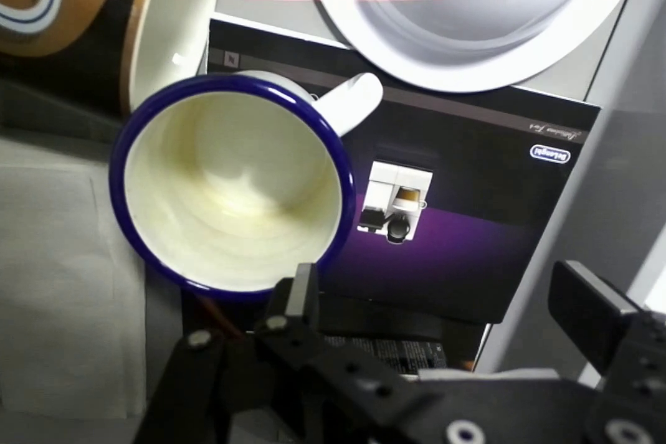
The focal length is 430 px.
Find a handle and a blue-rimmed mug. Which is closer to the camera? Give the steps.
Handle: at (346, 104), depth ≈ 16.5 cm
Blue-rimmed mug: at (232, 192), depth ≈ 24.3 cm
Depths: 16.5 < 24.3
Closer to the camera: handle
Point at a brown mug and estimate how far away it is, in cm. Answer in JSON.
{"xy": [96, 51], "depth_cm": 13.3}
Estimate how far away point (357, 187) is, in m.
0.25
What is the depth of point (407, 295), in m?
0.28
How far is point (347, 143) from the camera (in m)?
0.24
